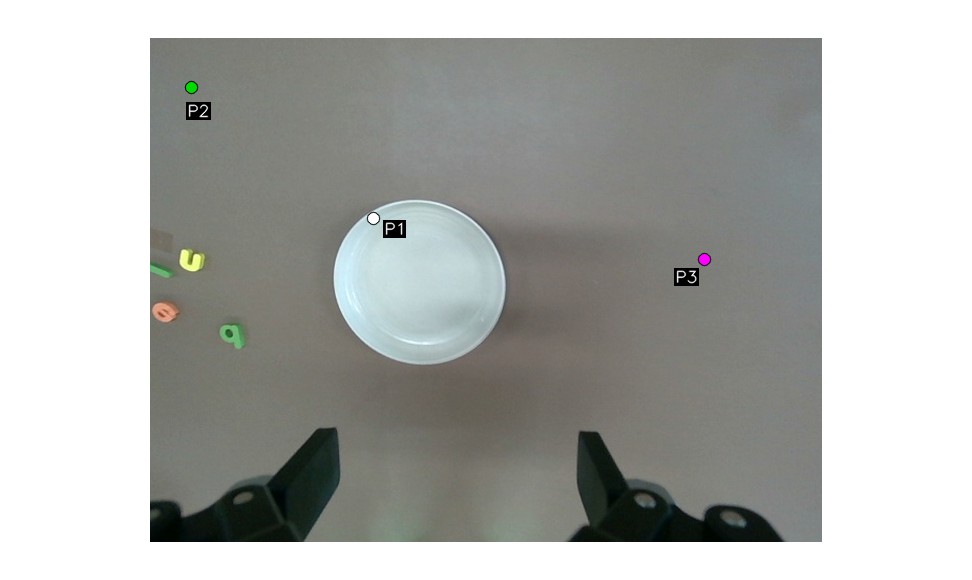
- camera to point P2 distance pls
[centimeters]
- approx. 43.6 cm
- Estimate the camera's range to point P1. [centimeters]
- approx. 45.5 cm
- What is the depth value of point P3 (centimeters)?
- approx. 48.6 cm
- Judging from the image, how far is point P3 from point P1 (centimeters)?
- approx. 39.3 cm
